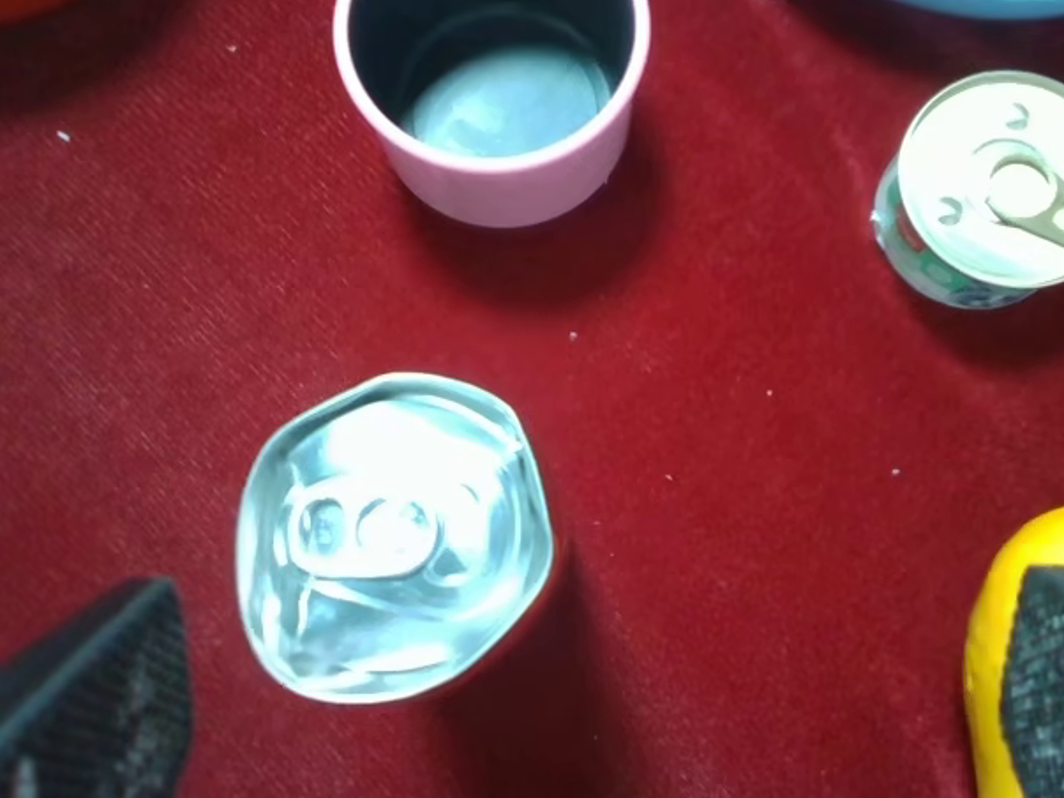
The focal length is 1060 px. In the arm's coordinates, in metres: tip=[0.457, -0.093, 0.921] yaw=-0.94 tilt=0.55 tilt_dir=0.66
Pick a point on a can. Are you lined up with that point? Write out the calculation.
Can: at (1001, 198)
Where the gripper would land: (589, 589)
Gap right in the image ≈ 0.119 m
Gap up in the image ≈ 0.111 m
Image right, in the arm's axes = (cos(yaw), sin(yaw)) = (cos(-0.94), sin(-0.94)) = (0.590, -0.808)
Image up, in the arm's axes = (-sin(yaw), cos(yaw)) = (0.808, 0.590)
Move = gap right * image right + gap up * image up = 0.119 * (0.590, -0.808) + 0.111 * (0.808, 0.590) = (0.160, -0.031) m
Target = tip + move = (0.457, -0.093) + (0.160, -0.031) = (0.617, -0.124) m
Length of the move = sqrt(0.160^2 + (-0.031)^2) = 0.163 m
Lined up (within 0.02 m)? 0.163 >= 0.02, so no
